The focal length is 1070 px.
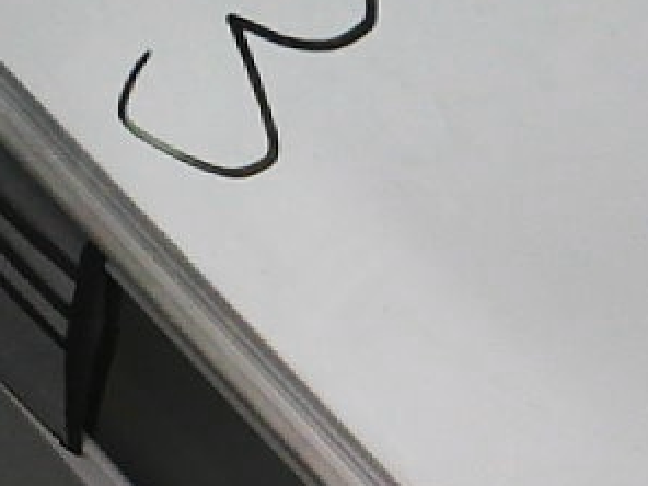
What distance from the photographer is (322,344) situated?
31.8 cm

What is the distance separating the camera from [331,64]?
0.298 meters

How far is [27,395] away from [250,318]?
0.391 metres

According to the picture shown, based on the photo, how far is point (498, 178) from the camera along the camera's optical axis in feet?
0.926

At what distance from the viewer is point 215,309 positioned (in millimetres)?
333

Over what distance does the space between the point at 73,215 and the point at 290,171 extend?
0.265 ft

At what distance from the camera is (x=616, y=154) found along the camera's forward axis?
0.267 metres

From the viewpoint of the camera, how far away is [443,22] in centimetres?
28.1

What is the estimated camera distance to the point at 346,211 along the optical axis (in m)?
0.305

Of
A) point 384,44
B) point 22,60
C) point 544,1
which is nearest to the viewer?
point 544,1

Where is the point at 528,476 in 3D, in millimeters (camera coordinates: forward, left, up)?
(294, -56, -64)

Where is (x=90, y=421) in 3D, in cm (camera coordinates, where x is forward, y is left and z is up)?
(63.7, 14.2, -10.8)

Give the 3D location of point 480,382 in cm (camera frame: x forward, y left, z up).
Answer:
(29.6, -4.3, -3.8)

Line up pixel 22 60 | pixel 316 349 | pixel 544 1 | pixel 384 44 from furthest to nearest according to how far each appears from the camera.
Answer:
pixel 22 60
pixel 316 349
pixel 384 44
pixel 544 1

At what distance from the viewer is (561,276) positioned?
279 mm

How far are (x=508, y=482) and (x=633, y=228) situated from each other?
7.9cm

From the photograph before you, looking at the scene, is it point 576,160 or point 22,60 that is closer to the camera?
point 576,160

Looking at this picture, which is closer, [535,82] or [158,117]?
[535,82]

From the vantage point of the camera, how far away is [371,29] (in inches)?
11.45

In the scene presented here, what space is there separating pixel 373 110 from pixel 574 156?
55mm

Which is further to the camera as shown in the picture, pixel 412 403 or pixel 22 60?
pixel 22 60

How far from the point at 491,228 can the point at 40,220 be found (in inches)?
10.19

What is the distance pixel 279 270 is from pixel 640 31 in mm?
119
